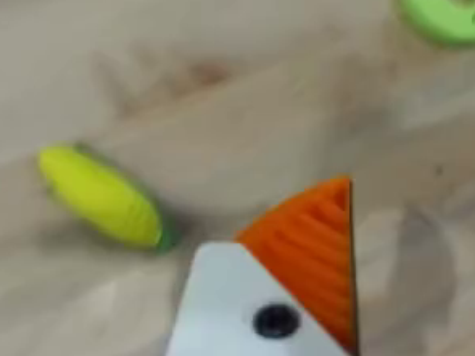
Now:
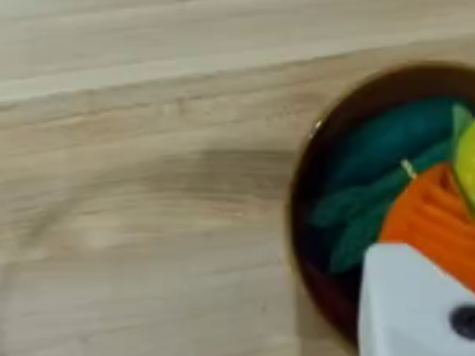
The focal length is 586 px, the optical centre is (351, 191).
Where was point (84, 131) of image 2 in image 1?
out of view
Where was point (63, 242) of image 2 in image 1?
out of view
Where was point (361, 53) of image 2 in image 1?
out of view
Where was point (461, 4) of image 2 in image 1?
out of view
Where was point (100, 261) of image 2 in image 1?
out of view
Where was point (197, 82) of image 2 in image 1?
out of view
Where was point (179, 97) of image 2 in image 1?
out of view
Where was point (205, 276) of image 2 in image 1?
out of view
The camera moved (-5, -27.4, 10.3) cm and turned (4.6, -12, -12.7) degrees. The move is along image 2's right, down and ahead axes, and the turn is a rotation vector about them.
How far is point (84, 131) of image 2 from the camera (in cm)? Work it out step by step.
In image 1: out of view, so can't triangulate
Depth ≈ 34.0 cm
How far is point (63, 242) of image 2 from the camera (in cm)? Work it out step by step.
In image 1: out of view, so can't triangulate
Depth ≈ 32.6 cm
